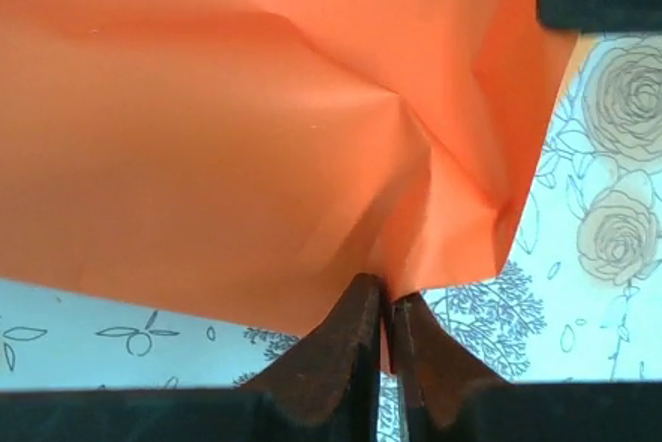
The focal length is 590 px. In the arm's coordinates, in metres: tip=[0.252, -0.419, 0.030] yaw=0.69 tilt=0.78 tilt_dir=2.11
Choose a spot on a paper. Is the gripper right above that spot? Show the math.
Paper: pixel (217, 87)
Where the gripper would land: (385, 290)
Gap right in the picture ≈ -0.041 m
Gap up in the picture ≈ 0.051 m
Picture right, in the arm's axes = (cos(yaw), sin(yaw)) = (cos(0.69), sin(0.69)) = (0.771, 0.637)
Picture up, in the arm's axes = (-sin(yaw), cos(yaw)) = (-0.637, 0.771)
Move = gap right * picture right + gap up * picture up = -0.041 * (0.771, 0.637) + 0.051 * (-0.637, 0.771) = (-0.064, 0.013) m
New position = tip + move = (0.252, -0.419) + (-0.064, 0.013) = (0.188, -0.406) m
Distance to move = sqrt((-0.064)^2 + 0.013^2) = 0.065 m
Lined up (within 0.02 m)? 0.065 >= 0.02, so no
